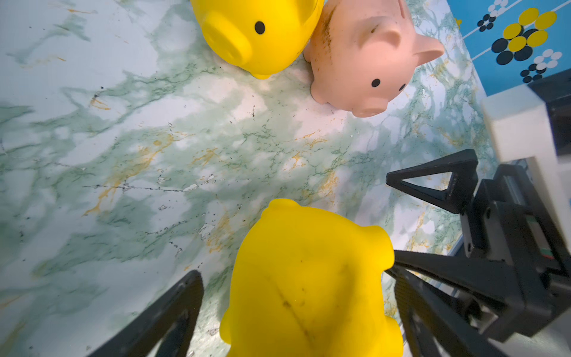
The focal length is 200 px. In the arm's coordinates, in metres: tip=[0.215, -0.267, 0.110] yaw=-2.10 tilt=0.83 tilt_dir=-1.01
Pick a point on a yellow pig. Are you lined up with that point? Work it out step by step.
Yellow pig: at (256, 32)
Where the gripper would land if lowered vertically: (246, 253)
Gap right in the picture ≈ -0.019 m (measured parallel to the ground, though from here the point appears right of the landing spot)
Gap up in the picture ≈ 0.148 m
Picture right, in the arm's axes = (cos(yaw), sin(yaw)) = (cos(-2.10), sin(-2.10)) = (-0.505, -0.863)
Picture up, in the arm's axes = (-sin(yaw), cos(yaw)) = (0.863, -0.505)
Move = gap right × picture right + gap up × picture up = -0.019 × (-0.505, -0.863) + 0.148 × (0.863, -0.505) = (0.137, -0.058) m
Goal = tip + move = (0.215, -0.267) + (0.137, -0.058) = (0.352, -0.325) m
Length of the move = √(0.137² + (-0.058)²) = 0.149 m
Lined up (within 0.02 m)? 0.149 ≥ 0.02, so no
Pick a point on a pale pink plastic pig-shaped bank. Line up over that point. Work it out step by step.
Pale pink plastic pig-shaped bank: at (365, 51)
Where the gripper would land if lowered vertically: (246, 253)
Gap right in the picture ≈ 0.069 m
Gap up in the picture ≈ 0.154 m
Picture right, in the arm's axes = (cos(yaw), sin(yaw)) = (cos(-2.10), sin(-2.10)) = (-0.505, -0.863)
Picture up, in the arm's axes = (-sin(yaw), cos(yaw)) = (0.863, -0.505)
Move = gap right × picture right + gap up × picture up = 0.069 × (-0.505, -0.863) + 0.154 × (0.863, -0.505) = (0.098, -0.137) m
Goal = tip + move = (0.215, -0.267) + (0.098, -0.137) = (0.313, -0.404) m
Length of the move = √(0.098² + (-0.137)²) = 0.168 m
Already lined up (within 0.02 m)? 0.168 ≥ 0.02, so no
